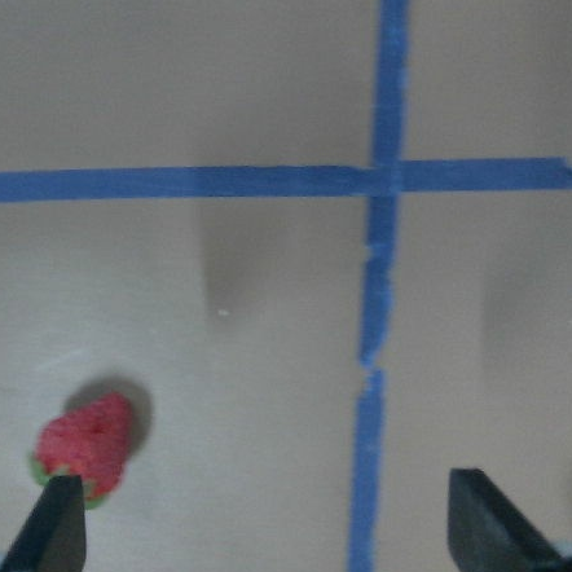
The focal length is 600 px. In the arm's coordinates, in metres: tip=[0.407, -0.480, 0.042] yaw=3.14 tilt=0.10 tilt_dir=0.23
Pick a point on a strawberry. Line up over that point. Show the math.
Strawberry: at (83, 443)
Where the gripper would land: (266, 421)
Error right in the image ≈ -0.057 m
Error up in the image ≈ 0.001 m
Image right, in the arm's axes = (cos(yaw), sin(yaw)) = (cos(3.14), sin(3.14)) = (-1.000, 0.002)
Image up, in the arm's axes = (-sin(yaw), cos(yaw)) = (-0.002, -1.000)
Move = error right * image right + error up * image up = -0.057 * (-1.000, 0.002) + 0.001 * (-0.002, -1.000) = (0.057, -0.001) m
Target = tip + move = (0.407, -0.480) + (0.057, -0.001) = (0.464, -0.481) m
Distance to move = sqrt(0.057^2 + (-0.001)^2) = 0.057 m
Lined up before moving (within 0.02 m)? 0.057 >= 0.02, so no
